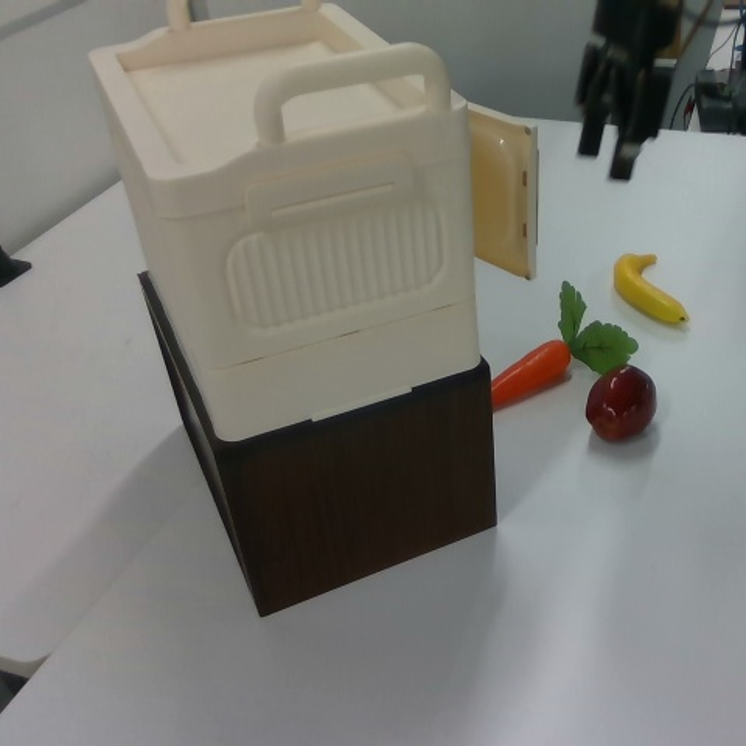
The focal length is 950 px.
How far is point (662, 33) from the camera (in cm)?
82.8
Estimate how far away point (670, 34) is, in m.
0.837
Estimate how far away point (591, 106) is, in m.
0.915
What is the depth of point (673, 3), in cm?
82.1
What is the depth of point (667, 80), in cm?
81.6
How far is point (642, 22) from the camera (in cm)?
81.9
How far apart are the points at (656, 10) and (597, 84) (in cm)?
9.6
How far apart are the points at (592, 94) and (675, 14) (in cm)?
10.8
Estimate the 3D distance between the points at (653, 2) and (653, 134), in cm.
11.0
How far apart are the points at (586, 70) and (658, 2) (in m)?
0.117
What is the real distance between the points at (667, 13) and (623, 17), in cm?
3.8
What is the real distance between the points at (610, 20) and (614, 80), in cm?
5.0
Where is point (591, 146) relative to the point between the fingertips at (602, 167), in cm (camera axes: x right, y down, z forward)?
-0.8, -2.6, 2.7
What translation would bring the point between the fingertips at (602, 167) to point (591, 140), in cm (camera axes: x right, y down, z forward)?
-0.8, -3.1, 2.4
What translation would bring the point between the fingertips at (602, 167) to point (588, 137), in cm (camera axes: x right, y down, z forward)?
-1.1, -3.4, 2.1
